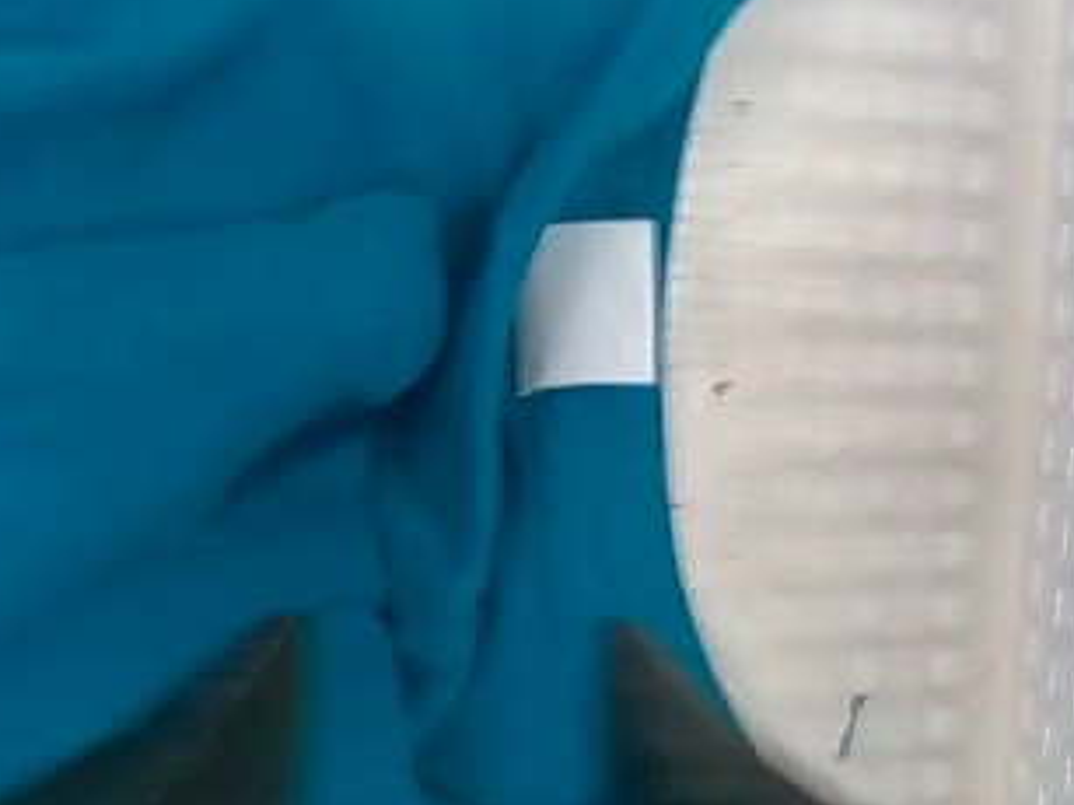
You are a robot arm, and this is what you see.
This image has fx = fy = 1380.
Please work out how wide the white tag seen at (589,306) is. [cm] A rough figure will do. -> 2
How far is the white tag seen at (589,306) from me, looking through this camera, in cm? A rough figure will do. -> 21
